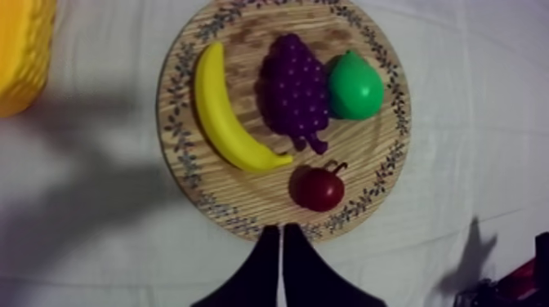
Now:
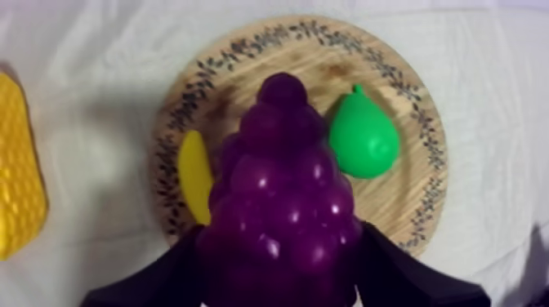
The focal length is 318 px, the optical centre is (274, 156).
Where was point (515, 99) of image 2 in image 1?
[470, 104]
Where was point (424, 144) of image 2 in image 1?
[394, 111]
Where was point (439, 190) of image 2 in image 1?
[401, 152]
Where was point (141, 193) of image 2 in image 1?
[148, 88]
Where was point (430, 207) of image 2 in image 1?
[392, 165]
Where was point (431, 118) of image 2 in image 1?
[403, 93]
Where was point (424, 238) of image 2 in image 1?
[384, 191]
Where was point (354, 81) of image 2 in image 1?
[349, 46]
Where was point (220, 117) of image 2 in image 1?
[240, 41]
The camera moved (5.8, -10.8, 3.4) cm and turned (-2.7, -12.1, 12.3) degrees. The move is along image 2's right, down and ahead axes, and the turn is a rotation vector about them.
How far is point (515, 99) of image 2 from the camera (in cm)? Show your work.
Match in image 1: (470, 104)
Lens distortion: too large to triangulate
Estimated depth ≈ 34.7 cm
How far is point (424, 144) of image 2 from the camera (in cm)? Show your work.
Match in image 1: (394, 111)
Lens distortion: too large to triangulate
Estimated depth ≈ 32.8 cm
